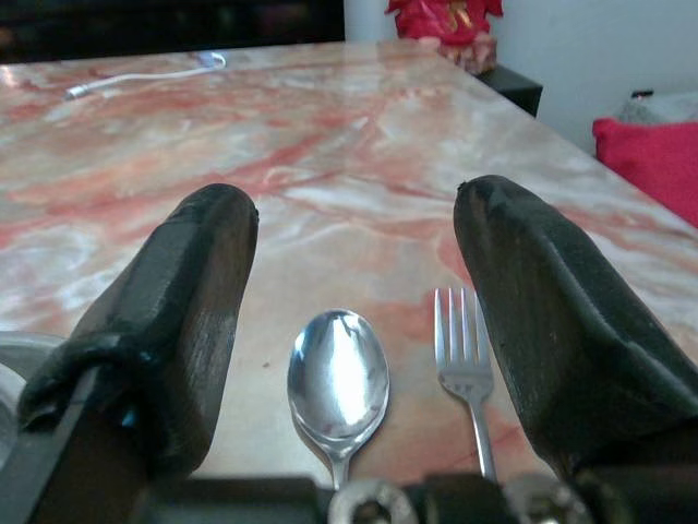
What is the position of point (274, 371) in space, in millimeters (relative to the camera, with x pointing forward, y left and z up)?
(196, 31, -52)

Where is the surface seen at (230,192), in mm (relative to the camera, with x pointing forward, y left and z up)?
(89, 23, 13)

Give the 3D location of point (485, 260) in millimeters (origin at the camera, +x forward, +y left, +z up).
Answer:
(87, -28, -1)

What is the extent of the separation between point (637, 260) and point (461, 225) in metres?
0.208

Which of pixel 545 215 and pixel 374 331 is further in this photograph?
pixel 374 331

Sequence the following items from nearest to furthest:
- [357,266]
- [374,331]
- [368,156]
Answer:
[374,331]
[357,266]
[368,156]

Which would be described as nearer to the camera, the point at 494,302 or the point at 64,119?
the point at 494,302

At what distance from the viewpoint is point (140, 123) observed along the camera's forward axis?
0.467 meters

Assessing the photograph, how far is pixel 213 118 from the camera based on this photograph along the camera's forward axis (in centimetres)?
46.8

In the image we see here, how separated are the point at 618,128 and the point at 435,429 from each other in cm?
68.2

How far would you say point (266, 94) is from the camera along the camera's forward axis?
52.9 centimetres

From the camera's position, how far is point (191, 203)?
79 millimetres

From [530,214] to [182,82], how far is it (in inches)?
24.46

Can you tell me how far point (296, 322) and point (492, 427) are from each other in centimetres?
10.2

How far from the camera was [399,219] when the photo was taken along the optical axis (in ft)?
0.960

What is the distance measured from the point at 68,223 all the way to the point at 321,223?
0.178m

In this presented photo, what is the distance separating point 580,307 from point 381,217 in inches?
9.46

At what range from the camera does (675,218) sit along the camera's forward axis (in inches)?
11.14

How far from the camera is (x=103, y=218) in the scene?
309mm

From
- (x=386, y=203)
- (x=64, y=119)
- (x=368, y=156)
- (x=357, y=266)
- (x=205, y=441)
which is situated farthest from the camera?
(x=64, y=119)

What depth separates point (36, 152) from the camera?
1.362ft

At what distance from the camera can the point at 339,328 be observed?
0.183m

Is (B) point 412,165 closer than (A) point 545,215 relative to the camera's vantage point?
No
